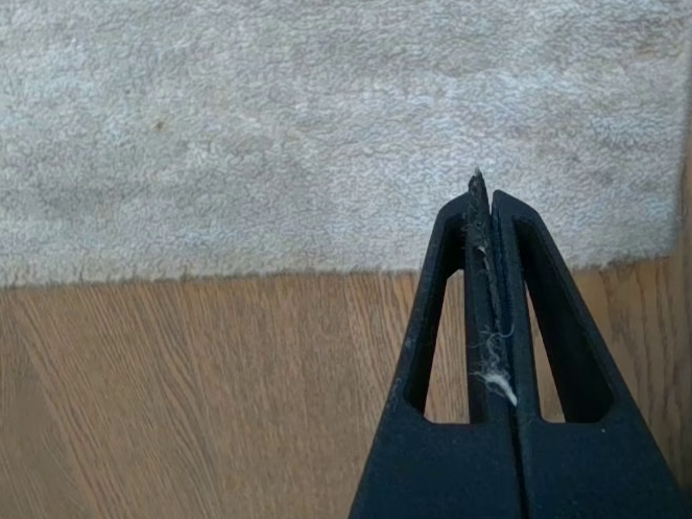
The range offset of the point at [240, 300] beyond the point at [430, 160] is 8 centimetres.
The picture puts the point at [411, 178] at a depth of 44 centimetres.
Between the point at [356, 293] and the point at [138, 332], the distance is 17 centimetres.
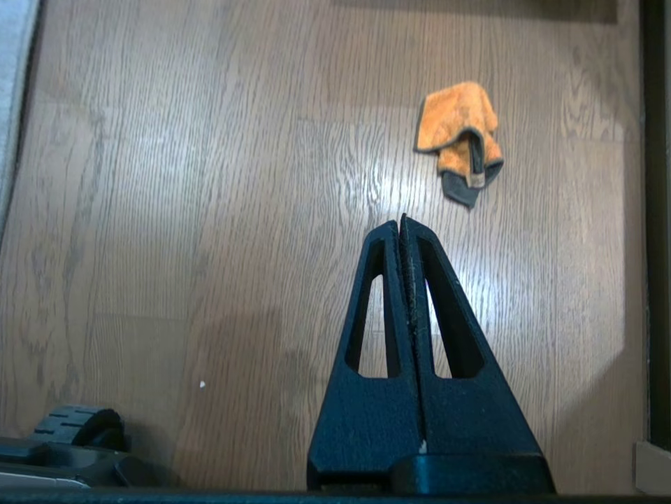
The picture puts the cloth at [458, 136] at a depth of 60 centimetres.
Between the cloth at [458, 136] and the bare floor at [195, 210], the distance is 38 centimetres.
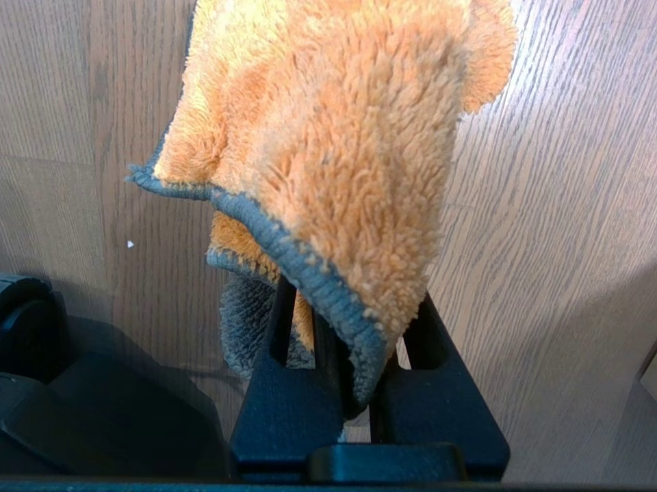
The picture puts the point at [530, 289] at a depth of 47 centimetres.
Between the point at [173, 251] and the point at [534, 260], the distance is 38 centimetres.
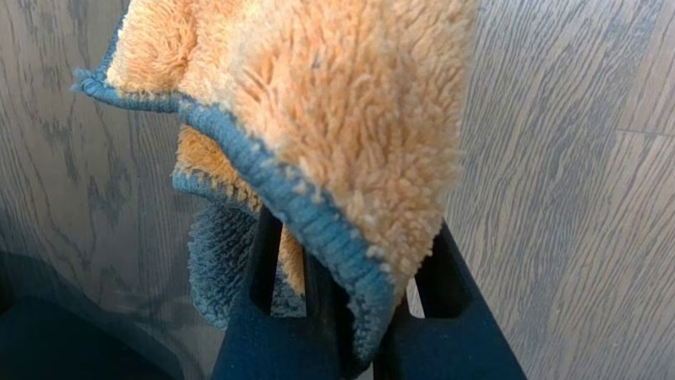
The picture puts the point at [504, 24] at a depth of 41 centimetres.
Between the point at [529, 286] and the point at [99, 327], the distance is 41 centimetres.
